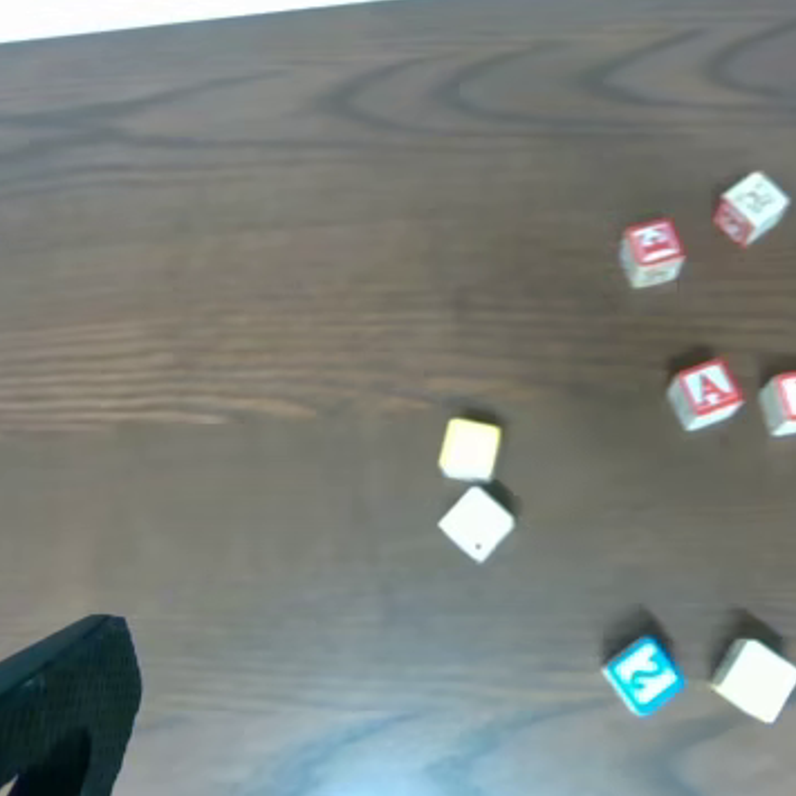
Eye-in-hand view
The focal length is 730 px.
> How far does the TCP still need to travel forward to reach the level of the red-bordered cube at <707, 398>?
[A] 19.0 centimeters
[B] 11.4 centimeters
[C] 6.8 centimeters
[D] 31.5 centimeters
D
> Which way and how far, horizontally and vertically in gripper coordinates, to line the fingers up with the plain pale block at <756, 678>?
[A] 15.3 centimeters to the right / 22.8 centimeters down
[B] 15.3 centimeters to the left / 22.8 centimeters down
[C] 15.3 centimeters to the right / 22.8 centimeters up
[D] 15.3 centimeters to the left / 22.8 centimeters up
A
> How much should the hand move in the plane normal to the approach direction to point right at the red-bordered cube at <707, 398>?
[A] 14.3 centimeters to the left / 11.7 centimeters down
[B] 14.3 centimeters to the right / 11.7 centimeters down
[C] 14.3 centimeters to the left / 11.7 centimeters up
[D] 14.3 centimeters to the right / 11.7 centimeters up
B
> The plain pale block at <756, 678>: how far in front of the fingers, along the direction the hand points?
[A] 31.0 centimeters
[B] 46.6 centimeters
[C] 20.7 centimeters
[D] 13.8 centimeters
C
